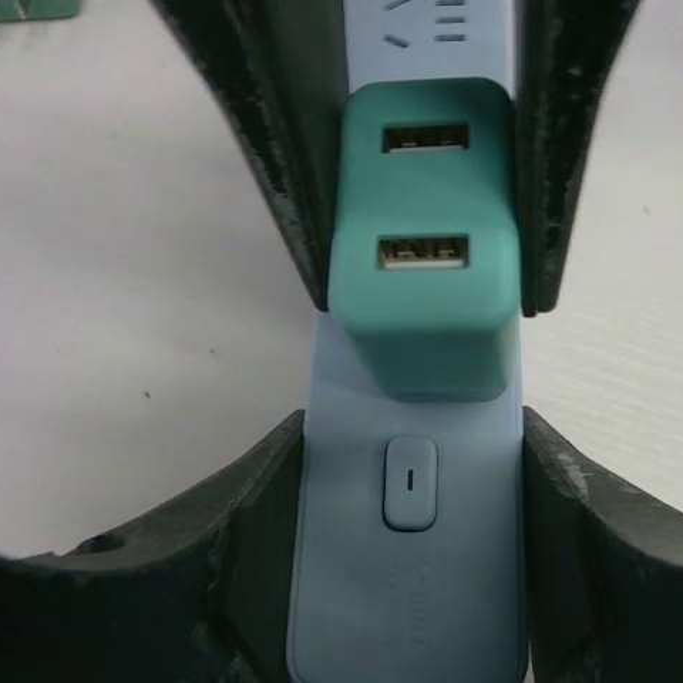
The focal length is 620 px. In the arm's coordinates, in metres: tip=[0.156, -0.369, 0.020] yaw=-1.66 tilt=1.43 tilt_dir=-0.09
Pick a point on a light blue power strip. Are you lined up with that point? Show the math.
Light blue power strip: at (406, 576)
Spot straight below the gripper: (414, 420)
Error right in the picture: about -0.001 m
Error up in the picture: about -0.040 m
Picture right, in the arm's axes = (cos(yaw), sin(yaw)) = (cos(-1.66), sin(-1.66)) = (-0.089, -0.996)
Picture up, in the arm's axes = (-sin(yaw), cos(yaw)) = (0.996, -0.089)
Move = error right * picture right + error up * picture up = -0.001 * (-0.089, -0.996) + (-0.040) * (0.996, -0.089) = (-0.040, 0.005) m
Goal = tip + move = (0.156, -0.369) + (-0.040, 0.005) = (0.116, -0.364) m
Length of the move = sqrt((-0.040)^2 + 0.005^2) = 0.040 m
Lined up (within 0.02 m)? 0.040 >= 0.02, so no
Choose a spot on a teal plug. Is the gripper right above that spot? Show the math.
Teal plug: at (427, 262)
Spot straight below the gripper: (414, 420)
Error right in the picture: about 0.002 m
Error up in the picture: about -0.010 m (as if seen from straight overhead; perspective puts the point's pixel above the landing spot)
Picture right, in the arm's axes = (cos(yaw), sin(yaw)) = (cos(-1.66), sin(-1.66)) = (-0.089, -0.996)
Picture up, in the arm's axes = (-sin(yaw), cos(yaw)) = (0.996, -0.089)
Move = error right * picture right + error up * picture up = 0.002 * (-0.089, -0.996) + (-0.010) * (0.996, -0.089) = (-0.010, -0.001) m
Goal = tip + move = (0.156, -0.369) + (-0.010, -0.001) = (0.146, -0.370) m
Length of the move = sqrt((-0.010)^2 + (-0.001)^2) = 0.010 m
Lined up (within 0.02 m)? 0.010 < 0.02, so yes
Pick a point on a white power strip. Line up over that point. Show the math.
White power strip: at (414, 39)
Spot straight below the gripper: (414, 420)
Error right in the picture: about 0.001 m
Error up in the picture: about 0.071 m
Picture right, in the arm's axes = (cos(yaw), sin(yaw)) = (cos(-1.66), sin(-1.66)) = (-0.089, -0.996)
Picture up, in the arm's axes = (-sin(yaw), cos(yaw)) = (0.996, -0.089)
Move = error right * picture right + error up * picture up = 0.001 * (-0.089, -0.996) + 0.071 * (0.996, -0.089) = (0.071, -0.007) m
Goal = tip + move = (0.156, -0.369) + (0.071, -0.007) = (0.227, -0.376) m
Length of the move = sqrt(0.071^2 + (-0.007)^2) = 0.071 m
Lined up to begin with (within 0.02 m)? 0.071 >= 0.02, so no
